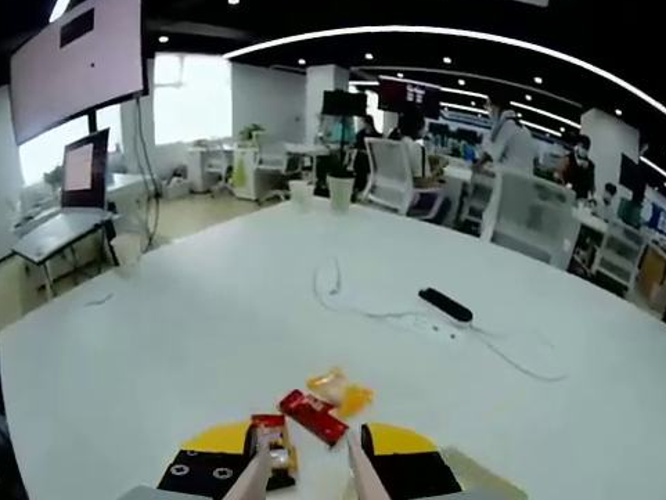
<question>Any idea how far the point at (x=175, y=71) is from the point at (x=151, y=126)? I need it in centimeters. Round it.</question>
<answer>110</answer>
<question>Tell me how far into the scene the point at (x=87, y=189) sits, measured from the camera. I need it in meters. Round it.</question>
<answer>0.60</answer>
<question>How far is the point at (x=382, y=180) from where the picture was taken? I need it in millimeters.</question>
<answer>2241</answer>
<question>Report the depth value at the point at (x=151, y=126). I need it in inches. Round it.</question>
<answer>148</answer>
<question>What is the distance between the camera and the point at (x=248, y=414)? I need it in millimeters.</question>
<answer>284</answer>
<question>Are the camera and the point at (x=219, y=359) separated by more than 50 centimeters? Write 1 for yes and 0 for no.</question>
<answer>0</answer>
